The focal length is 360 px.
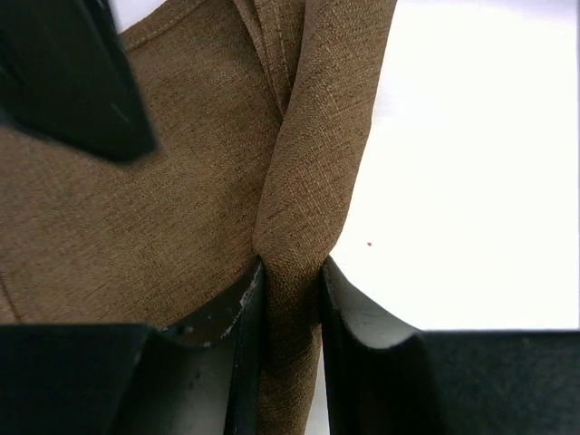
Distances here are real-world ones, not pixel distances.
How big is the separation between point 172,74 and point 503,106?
6.36 inches

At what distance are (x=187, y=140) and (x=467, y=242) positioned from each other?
5.45 inches

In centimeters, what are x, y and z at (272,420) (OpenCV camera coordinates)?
(-0.9, 7.8, 13.6)

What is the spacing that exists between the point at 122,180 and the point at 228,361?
136 millimetres

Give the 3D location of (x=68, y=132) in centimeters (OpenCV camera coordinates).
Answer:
(-5.2, -2.0, 8.0)

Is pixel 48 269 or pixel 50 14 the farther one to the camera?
pixel 48 269

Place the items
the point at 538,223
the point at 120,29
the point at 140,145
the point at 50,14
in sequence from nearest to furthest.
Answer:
1. the point at 50,14
2. the point at 140,145
3. the point at 538,223
4. the point at 120,29

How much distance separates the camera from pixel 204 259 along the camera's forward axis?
0.536 ft

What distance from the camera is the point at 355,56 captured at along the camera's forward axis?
0.147 meters

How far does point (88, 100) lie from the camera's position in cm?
8.1

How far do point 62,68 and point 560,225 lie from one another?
7.52 inches

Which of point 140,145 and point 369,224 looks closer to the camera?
point 140,145

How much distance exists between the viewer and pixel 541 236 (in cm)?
15.7

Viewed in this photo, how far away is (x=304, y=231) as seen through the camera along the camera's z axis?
0.437 ft

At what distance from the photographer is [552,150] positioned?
162mm

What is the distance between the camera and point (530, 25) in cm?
17.2

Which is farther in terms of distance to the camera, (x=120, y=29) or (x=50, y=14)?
(x=120, y=29)

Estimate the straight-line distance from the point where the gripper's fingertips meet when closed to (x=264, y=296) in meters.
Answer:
0.025

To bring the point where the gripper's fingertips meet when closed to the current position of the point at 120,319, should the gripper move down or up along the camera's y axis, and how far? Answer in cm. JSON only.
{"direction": "down", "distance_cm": 2.7}

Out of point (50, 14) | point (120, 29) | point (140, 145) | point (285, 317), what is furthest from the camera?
point (120, 29)

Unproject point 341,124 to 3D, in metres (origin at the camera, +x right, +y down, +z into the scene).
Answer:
(0.019, -0.038, 0.143)

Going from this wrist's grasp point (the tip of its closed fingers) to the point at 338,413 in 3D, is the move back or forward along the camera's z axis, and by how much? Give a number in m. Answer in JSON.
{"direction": "back", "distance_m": 0.064}

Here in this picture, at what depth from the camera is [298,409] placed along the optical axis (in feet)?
0.450

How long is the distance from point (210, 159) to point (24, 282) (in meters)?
0.105

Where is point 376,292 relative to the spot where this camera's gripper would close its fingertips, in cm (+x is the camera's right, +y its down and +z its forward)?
(3.8, 1.4, 0.7)

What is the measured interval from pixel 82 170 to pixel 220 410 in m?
0.153

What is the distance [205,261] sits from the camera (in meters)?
0.163
